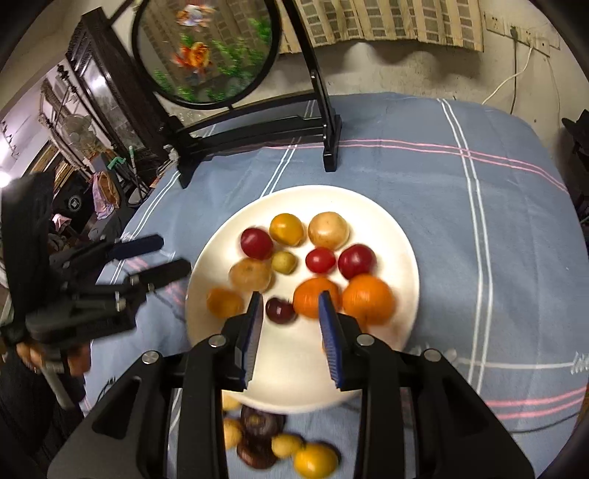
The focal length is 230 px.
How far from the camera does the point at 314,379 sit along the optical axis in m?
0.181

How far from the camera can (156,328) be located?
27.8 cm

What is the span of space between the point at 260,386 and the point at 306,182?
0.285 m

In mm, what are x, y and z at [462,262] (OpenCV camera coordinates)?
(180, 23, 188)

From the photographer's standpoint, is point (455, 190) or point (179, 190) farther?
point (179, 190)

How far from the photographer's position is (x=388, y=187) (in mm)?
277

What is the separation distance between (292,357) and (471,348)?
0.179m

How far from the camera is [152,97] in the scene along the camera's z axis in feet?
1.121

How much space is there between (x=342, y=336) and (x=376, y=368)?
0.023 m

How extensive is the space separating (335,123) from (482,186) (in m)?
0.271

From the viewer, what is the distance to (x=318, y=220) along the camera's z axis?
0.245 metres

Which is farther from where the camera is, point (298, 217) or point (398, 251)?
point (298, 217)

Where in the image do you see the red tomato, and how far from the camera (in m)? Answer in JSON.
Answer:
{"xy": [320, 259], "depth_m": 0.225}

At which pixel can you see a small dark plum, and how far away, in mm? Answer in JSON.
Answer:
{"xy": [281, 310], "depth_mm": 212}

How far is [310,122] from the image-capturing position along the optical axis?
350 mm

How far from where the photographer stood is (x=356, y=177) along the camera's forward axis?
0.310 meters

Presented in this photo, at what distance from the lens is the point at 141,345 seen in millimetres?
270

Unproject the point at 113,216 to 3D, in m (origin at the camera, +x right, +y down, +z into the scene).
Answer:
(-1.514, -0.206, 1.480)

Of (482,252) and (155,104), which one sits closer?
(482,252)
